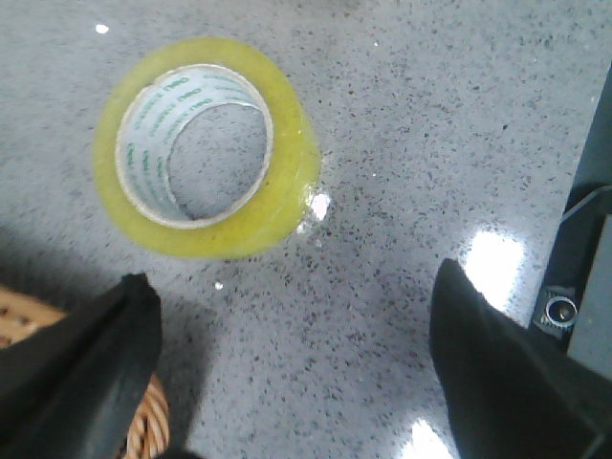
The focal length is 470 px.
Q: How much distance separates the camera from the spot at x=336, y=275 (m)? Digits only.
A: 0.254
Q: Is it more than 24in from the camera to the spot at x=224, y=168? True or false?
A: False.
